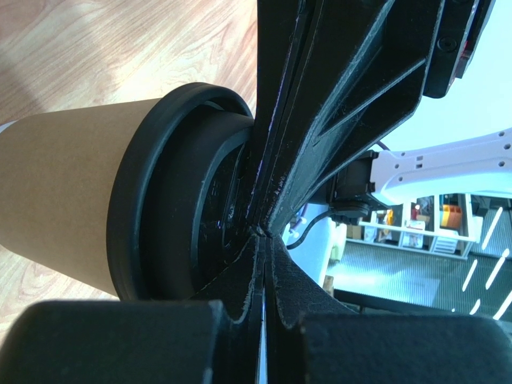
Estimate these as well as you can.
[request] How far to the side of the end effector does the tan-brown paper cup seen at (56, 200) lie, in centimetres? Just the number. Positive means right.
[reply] -6.5
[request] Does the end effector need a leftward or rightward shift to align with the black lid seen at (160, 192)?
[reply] left
